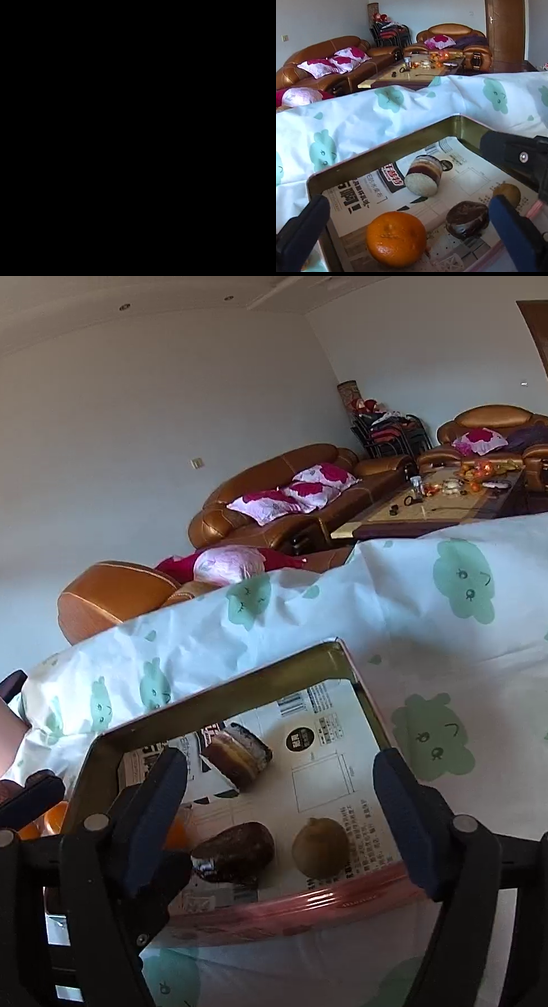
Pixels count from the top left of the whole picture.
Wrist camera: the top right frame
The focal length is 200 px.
1. How far apart are the metal tray at [382, 151] and the surface at [410, 247] in real space, point to point? A rough figure will do.
4in
2. How far apart are the dark brown fruit at [467, 219] and the surface at [539, 165] in real space, point to point? A rough figure will do.
3in
3. How far apart are the surface at [433, 73] and the surface at [388, 146] in real space, point to point? A rough figure will do.
64in
4. How far apart are the surface at [519, 9] and the surface at [499, 104] in real space, point to point? A rough figure will do.
174in
